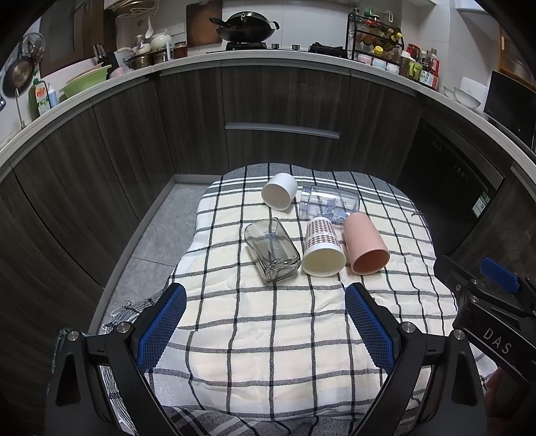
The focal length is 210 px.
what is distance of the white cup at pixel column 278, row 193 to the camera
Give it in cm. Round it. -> 42 centimeters.
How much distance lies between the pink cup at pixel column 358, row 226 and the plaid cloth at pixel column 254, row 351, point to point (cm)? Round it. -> 28 centimeters.
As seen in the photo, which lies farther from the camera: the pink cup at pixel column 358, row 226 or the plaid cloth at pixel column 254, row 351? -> The pink cup.
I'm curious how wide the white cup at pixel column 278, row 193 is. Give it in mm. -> 63 millimeters.
